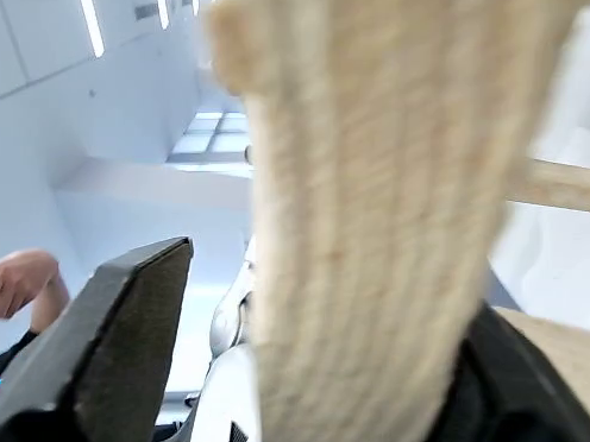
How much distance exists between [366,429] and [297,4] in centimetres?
6.8

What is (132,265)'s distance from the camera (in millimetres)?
71

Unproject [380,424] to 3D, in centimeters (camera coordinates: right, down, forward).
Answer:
(1.5, 3.6, 6.3)

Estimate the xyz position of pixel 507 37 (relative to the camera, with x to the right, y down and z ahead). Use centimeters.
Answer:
(2.8, -2.4, 5.0)

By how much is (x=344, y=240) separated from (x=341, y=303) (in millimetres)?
10

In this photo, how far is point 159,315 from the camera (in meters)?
0.078

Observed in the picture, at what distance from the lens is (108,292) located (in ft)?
0.210

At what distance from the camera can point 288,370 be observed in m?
0.061

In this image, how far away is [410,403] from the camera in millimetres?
62

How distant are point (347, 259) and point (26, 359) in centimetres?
5.3

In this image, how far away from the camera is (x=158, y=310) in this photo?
0.253 ft

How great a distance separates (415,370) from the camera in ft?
0.198

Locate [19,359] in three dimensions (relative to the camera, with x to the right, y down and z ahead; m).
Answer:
(-0.044, 0.022, 0.056)

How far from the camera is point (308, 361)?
0.060m

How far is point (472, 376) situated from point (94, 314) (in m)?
0.062

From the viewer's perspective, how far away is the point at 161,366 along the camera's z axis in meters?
0.078
